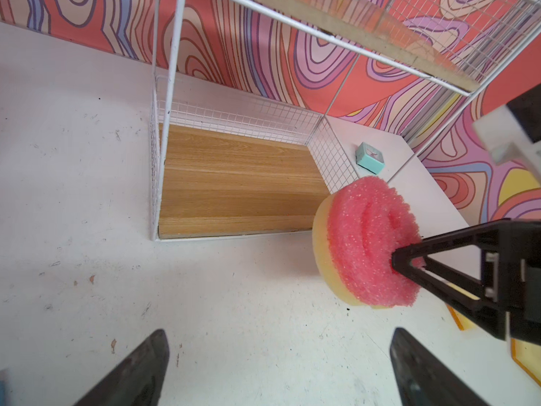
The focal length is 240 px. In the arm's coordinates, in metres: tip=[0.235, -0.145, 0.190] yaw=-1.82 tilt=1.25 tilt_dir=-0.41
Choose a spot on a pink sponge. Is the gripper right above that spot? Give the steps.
Pink sponge: at (372, 226)
Going straight down, the gripper lands at: (189, 404)
Error right in the picture ≈ 0.091 m
Error up in the picture ≈ 0.094 m
Picture right, in the arm's axes = (cos(yaw), sin(yaw)) = (cos(-1.82), sin(-1.82)) = (-0.247, -0.969)
Picture up, in the arm's axes = (-sin(yaw), cos(yaw)) = (0.969, -0.247)
Move = error right × picture right + error up × picture up = 0.091 × (-0.247, -0.969) + 0.094 × (0.969, -0.247) = (0.069, -0.111) m
Goal = tip + move = (0.235, -0.145) + (0.069, -0.111) = (0.304, -0.256) m
Distance to move = √(0.069² + (-0.111)²) = 0.131 m
Lined up (within 0.02 m)? 0.131 ≥ 0.02, so no
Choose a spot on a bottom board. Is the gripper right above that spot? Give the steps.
Bottom board: at (241, 185)
Going straight down, the gripper lands at: (189, 404)
Error right in the picture ≈ 0.016 m
Error up in the picture ≈ 0.249 m
Picture right, in the arm's axes = (cos(yaw), sin(yaw)) = (cos(-1.82), sin(-1.82)) = (-0.247, -0.969)
Picture up, in the arm's axes = (-sin(yaw), cos(yaw)) = (0.969, -0.247)
Move = error right × picture right + error up × picture up = 0.016 × (-0.247, -0.969) + 0.249 × (0.969, -0.247) = (0.237, -0.077) m
Goal = tip + move = (0.235, -0.145) + (0.237, -0.077) = (0.472, -0.222) m
Distance to move = √(0.237² + (-0.077)²) = 0.249 m
Lined up (within 0.02 m)? 0.249 ≥ 0.02, so no
